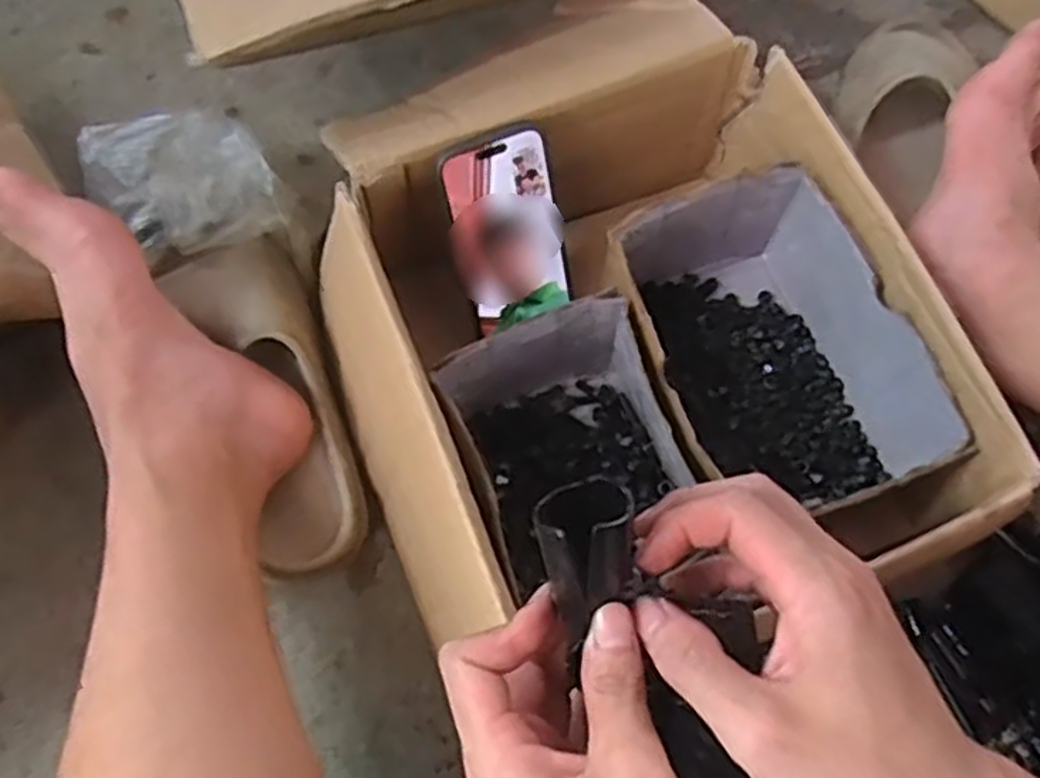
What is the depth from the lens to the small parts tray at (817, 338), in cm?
55.7
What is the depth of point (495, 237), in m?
0.551
